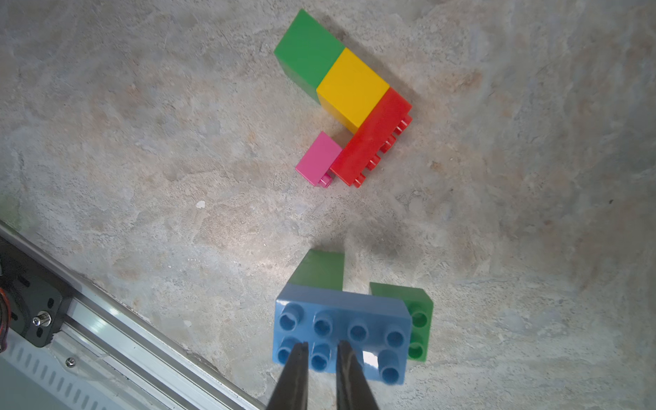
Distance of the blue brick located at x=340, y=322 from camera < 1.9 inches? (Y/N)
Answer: N
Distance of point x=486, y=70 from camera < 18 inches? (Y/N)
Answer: Y
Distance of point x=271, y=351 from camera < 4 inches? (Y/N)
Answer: N
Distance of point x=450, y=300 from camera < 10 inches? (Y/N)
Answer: Y
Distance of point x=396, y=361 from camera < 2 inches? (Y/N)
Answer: N
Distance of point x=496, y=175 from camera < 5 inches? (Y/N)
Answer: N
